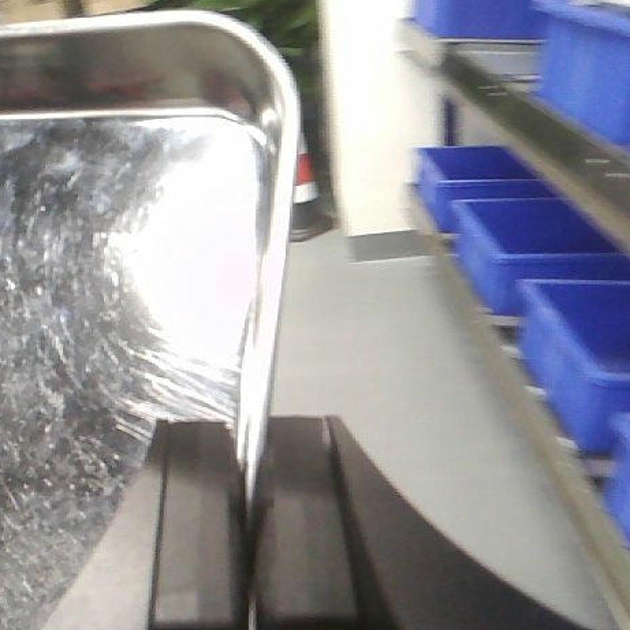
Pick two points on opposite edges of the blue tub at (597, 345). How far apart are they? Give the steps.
Real size ≈ 25.1 cm
Endpoints: (597, 282), (597, 451)
Apparent size = 451 - 282 = 169 px
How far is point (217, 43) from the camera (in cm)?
17.9
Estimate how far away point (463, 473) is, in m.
1.506
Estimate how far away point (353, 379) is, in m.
1.793
